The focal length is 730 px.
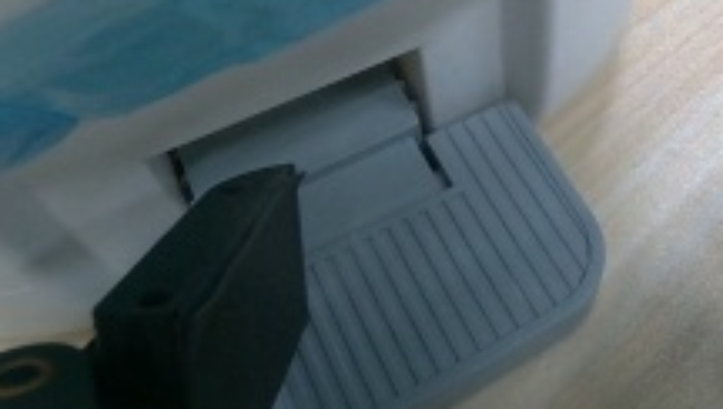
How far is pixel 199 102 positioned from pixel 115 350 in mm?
37

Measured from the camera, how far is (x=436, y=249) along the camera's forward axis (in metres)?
0.111

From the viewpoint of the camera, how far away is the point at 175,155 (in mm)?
112

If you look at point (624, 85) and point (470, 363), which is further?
point (624, 85)

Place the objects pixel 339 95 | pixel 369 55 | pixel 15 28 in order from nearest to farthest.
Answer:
1. pixel 15 28
2. pixel 369 55
3. pixel 339 95

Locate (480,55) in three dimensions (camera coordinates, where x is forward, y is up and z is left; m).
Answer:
(0.112, 0.023, -0.019)

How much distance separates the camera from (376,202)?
0.118 m

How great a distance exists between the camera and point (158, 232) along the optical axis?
0.343 ft

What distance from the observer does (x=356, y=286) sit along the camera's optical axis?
112mm

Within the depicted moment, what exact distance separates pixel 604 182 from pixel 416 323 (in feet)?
0.143

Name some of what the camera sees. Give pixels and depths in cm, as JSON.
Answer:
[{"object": "grey pedal", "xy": [443, 279], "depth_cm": 10.9}]

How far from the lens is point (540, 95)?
120mm

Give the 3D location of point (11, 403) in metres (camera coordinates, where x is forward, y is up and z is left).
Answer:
(0.062, -0.015, 0.026)

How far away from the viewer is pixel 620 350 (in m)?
0.107

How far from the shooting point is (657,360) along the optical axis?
105 mm

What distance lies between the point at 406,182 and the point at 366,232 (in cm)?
1.1

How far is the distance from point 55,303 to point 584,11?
0.088 metres

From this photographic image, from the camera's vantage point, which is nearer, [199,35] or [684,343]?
[199,35]
